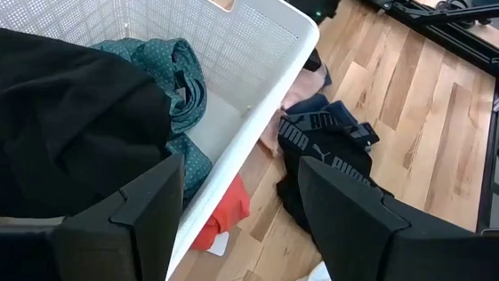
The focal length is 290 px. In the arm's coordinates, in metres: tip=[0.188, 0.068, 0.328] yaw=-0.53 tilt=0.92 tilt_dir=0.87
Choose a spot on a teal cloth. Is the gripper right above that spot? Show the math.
Teal cloth: pixel (165, 76)
Going straight down, the gripper lands at: (196, 233)
Offset right in the image ≈ -0.035 m
Offset up in the image ≈ 0.252 m
Image right, in the arm's axes = (cos(yaw), sin(yaw)) = (cos(-0.53), sin(-0.53)) = (0.863, -0.506)
Image up, in the arm's axes = (-sin(yaw), cos(yaw)) = (0.506, 0.863)
Move = offset right × image right + offset up × image up = -0.035 × (0.863, -0.506) + 0.252 × (0.506, 0.863) = (0.097, 0.235) m
New position = tip + move = (0.188, 0.068) + (0.097, 0.235) = (0.285, 0.303) m
Length of the move = √(0.097² + 0.235²) = 0.254 m
Lined up (within 0.02 m)? 0.254 ≥ 0.02, so no
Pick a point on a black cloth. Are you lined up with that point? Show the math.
Black cloth: pixel (45, 113)
Going straight down, the gripper lands at: (196, 233)
Offset right in the image ≈ -0.134 m
Offset up in the image ≈ 0.100 m
Image right, in the arm's axes = (cos(yaw), sin(yaw)) = (cos(-0.53), sin(-0.53)) = (0.863, -0.506)
Image up, in the arm's axes = (-sin(yaw), cos(yaw)) = (0.506, 0.863)
Move = offset right × image right + offset up × image up = -0.134 × (0.863, -0.506) + 0.100 × (0.506, 0.863) = (-0.065, 0.154) m
New position = tip + move = (0.188, 0.068) + (-0.065, 0.154) = (0.123, 0.222) m
Length of the move = √((-0.065)² + 0.154²) = 0.167 m
Lined up (within 0.02 m)? 0.167 ≥ 0.02, so no
